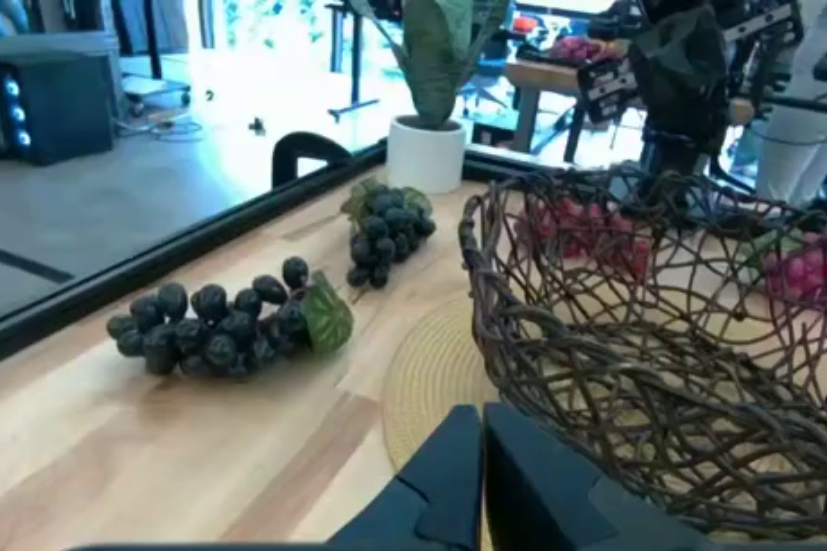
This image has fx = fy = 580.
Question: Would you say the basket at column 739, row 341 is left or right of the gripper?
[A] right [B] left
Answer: [A]

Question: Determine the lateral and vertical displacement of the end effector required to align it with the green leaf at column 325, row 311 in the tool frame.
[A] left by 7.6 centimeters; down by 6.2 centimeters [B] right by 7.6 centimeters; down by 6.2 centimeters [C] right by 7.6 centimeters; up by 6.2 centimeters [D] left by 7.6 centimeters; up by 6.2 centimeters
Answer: [A]

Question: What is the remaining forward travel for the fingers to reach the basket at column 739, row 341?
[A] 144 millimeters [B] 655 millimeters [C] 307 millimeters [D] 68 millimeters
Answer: [C]

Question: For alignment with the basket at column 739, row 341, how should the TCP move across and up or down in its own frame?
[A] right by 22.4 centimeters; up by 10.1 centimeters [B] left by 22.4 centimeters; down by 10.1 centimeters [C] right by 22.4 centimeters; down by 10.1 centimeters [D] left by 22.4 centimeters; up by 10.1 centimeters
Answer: [C]

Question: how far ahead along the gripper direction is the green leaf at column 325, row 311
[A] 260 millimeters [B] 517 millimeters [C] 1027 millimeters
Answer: [A]

